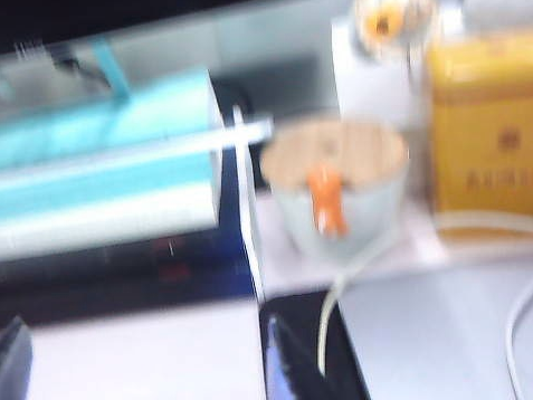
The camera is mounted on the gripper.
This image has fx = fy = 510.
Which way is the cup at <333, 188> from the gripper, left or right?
Right, that's it.
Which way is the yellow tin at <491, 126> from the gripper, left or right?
Right, that's it.
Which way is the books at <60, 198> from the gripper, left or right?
Left, that's it.
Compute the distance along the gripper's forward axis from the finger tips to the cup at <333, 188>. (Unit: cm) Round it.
Still 20 cm.
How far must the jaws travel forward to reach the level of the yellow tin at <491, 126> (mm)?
226 mm.
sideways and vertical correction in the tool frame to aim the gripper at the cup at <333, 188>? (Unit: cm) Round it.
Aligning the claw with the cup at <333, 188> in the tool frame takes 9 cm to the right and 12 cm down.
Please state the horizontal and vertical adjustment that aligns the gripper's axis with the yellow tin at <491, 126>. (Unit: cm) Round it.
The gripper should go 19 cm to the right and 9 cm down.
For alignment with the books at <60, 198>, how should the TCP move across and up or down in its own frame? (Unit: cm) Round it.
In the end effector's frame, pointing the fingers straight at the books at <60, 198> calls for a shift of 10 cm to the left and 17 cm down.
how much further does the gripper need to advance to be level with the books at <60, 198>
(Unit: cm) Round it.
Still 24 cm.
